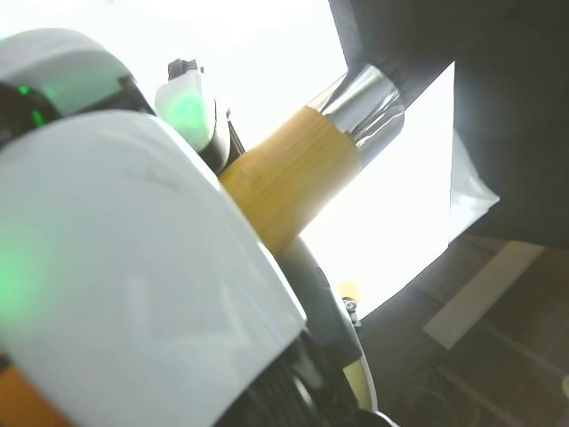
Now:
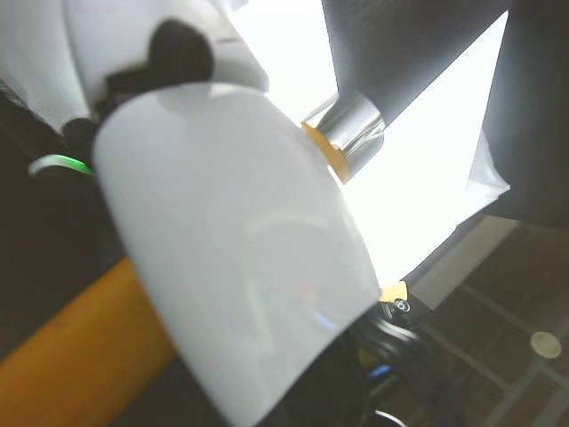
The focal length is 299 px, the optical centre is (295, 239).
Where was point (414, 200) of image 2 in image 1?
[388, 208]
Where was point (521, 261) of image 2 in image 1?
[544, 297]
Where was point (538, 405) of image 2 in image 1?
out of view
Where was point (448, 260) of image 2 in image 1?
[462, 295]
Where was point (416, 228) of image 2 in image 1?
[396, 240]
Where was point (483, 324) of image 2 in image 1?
[506, 366]
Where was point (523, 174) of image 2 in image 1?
[510, 184]
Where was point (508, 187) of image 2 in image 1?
[497, 198]
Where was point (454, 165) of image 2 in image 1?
[430, 172]
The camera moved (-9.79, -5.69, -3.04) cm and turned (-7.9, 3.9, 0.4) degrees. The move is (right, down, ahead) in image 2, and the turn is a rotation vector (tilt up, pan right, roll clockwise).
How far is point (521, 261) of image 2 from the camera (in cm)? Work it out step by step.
Match in image 1: (544, 297)
Lens distortion: too large to triangulate
Estimated depth ≈ 191.3 cm
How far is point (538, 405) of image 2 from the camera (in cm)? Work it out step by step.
Match in image 1: out of view, so can't triangulate
Estimated depth ≈ 164.9 cm
